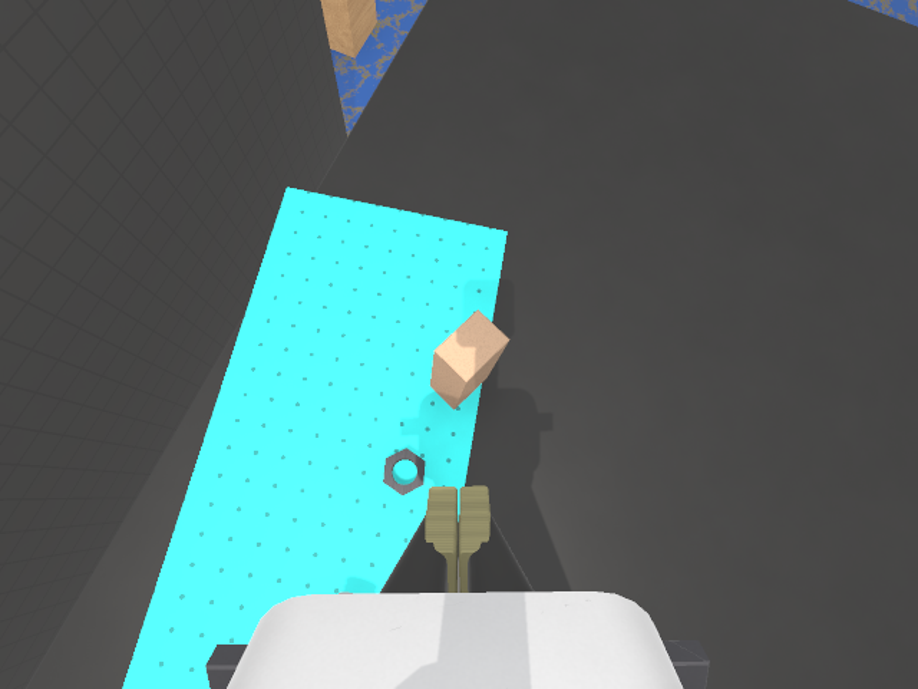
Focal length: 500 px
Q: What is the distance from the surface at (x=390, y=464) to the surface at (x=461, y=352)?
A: 127 mm
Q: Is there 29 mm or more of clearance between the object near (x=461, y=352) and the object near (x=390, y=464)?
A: yes
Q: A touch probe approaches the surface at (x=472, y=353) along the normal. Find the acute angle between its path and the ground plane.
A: 90 deg
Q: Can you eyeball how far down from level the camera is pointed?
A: 73 deg
